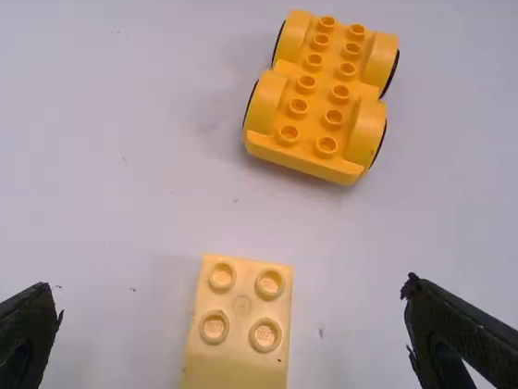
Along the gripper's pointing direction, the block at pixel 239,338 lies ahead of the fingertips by 6 millimetres.
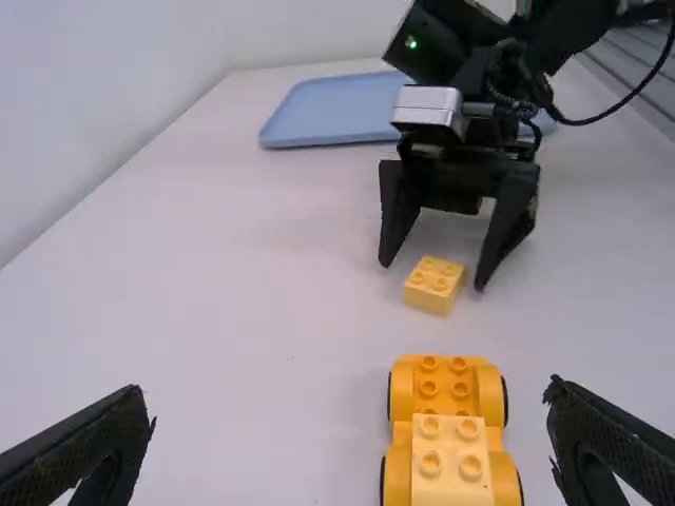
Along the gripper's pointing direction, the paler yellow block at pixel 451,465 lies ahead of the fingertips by 44 millimetres.
